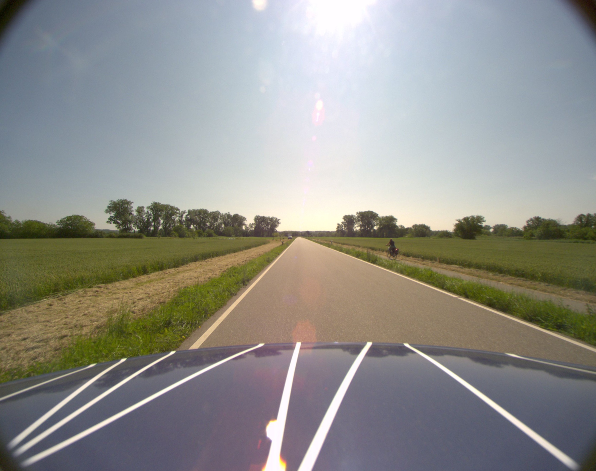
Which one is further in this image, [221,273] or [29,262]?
[29,262]

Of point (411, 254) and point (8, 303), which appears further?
point (411, 254)

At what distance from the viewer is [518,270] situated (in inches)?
360

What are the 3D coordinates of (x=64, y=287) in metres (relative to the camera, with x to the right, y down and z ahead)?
(-8.13, 1.70, 7.24)

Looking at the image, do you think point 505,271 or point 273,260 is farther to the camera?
point 273,260

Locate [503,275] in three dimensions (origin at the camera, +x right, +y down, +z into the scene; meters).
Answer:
(9.57, 1.77, 9.82)

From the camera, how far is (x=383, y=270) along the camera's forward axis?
10.3 metres

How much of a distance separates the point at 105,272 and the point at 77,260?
9.35m

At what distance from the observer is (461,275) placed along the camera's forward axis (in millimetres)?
10522

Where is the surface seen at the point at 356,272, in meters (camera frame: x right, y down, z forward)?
(2.60, 1.59, 9.57)

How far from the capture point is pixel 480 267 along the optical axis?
1097 cm

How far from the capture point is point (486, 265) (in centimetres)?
1085

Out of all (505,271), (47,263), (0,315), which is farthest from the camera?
(47,263)

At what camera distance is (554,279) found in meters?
7.87

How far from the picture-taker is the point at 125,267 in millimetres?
10589

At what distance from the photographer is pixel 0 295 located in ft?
18.9

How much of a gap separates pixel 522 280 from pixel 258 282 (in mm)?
11017

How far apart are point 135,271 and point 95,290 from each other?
2200mm

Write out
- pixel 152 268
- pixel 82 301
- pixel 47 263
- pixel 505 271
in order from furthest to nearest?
1. pixel 47 263
2. pixel 152 268
3. pixel 505 271
4. pixel 82 301

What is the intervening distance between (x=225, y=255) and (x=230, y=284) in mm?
17433

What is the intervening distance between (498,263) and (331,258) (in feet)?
30.5

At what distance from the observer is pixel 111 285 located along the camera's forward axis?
8.92 m

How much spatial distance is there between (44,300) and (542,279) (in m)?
17.5
